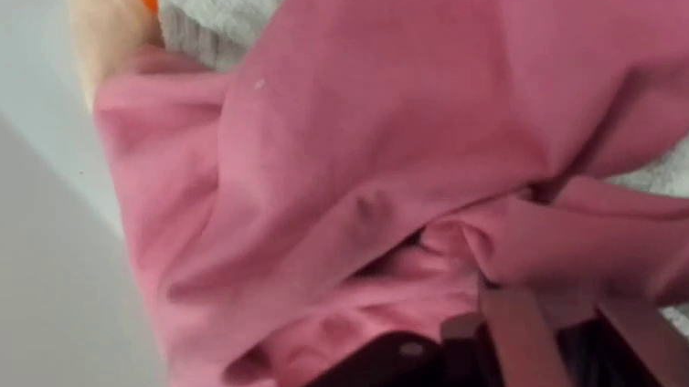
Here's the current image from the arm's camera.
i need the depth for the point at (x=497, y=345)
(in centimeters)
Looks like 11 cm.

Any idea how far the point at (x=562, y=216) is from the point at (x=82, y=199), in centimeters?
Just about 24 cm.

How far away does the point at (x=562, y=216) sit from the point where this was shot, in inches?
5 in or so.

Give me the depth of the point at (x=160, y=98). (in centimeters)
That's 20 cm.

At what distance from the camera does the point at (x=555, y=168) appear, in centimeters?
Its depth is about 14 cm.

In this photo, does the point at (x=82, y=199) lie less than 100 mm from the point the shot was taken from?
No.

